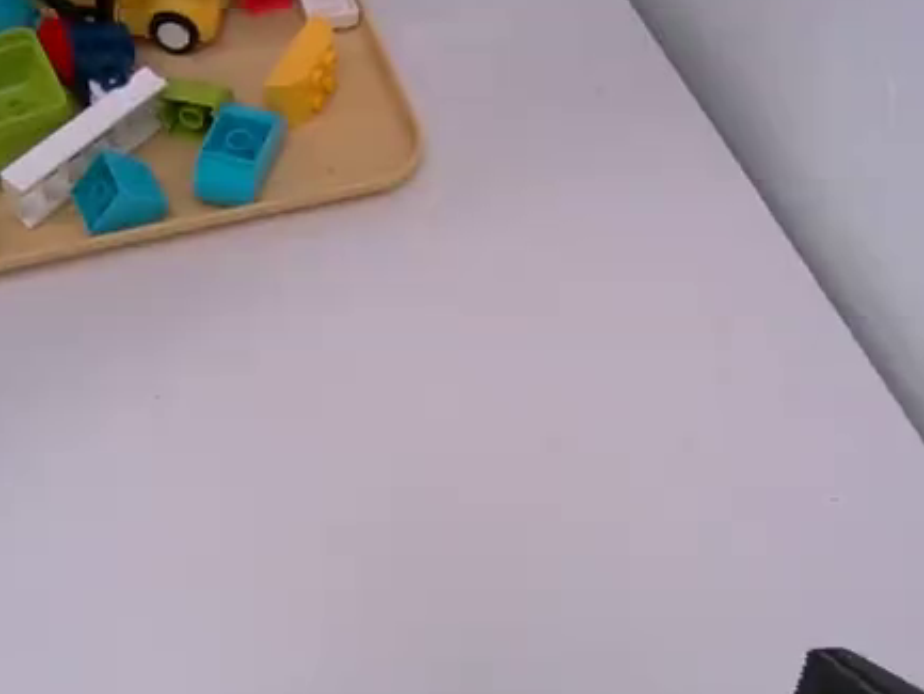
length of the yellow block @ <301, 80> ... 5.2cm
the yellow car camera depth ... 48.6cm
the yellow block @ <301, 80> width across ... 3.4cm
